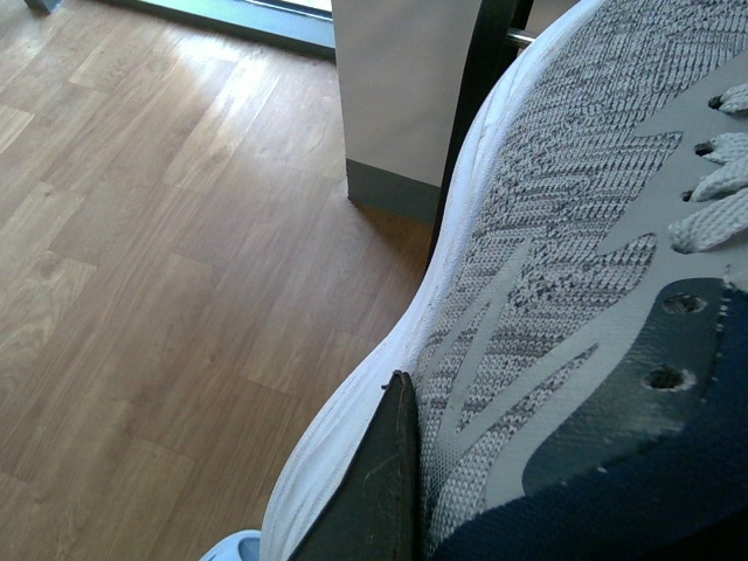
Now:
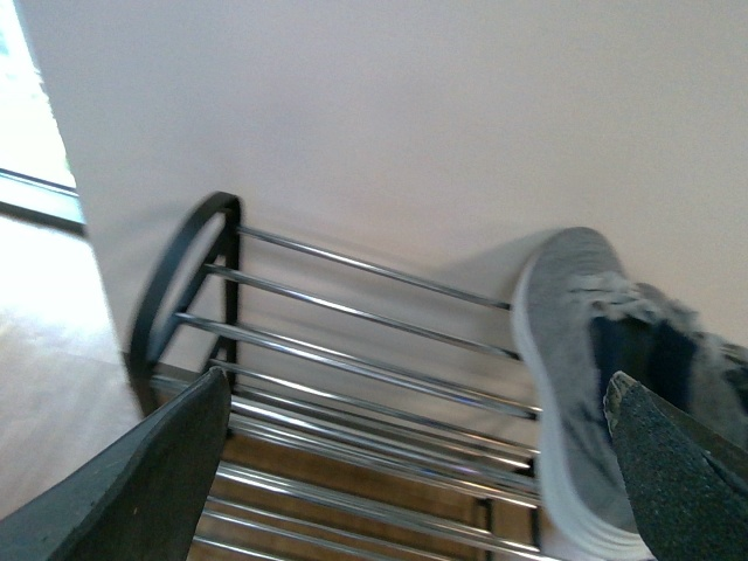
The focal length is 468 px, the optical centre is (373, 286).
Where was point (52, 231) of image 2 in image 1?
[264, 49]
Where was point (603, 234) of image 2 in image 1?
out of view
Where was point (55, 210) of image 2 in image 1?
[265, 25]
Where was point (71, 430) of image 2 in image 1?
[304, 237]
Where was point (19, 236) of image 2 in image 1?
[237, 55]
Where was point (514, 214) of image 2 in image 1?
out of view
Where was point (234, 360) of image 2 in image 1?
hidden
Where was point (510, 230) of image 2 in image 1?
out of view
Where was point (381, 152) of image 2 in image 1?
out of view
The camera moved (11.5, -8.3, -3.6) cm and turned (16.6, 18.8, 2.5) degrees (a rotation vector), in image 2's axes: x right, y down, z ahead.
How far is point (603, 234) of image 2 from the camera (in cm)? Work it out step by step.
Same point in image 1: out of view, so can't triangulate
Depth by eye ~ 41.4 cm
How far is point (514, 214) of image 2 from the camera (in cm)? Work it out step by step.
Same point in image 1: out of view, so can't triangulate
Depth by eye ~ 41.3 cm
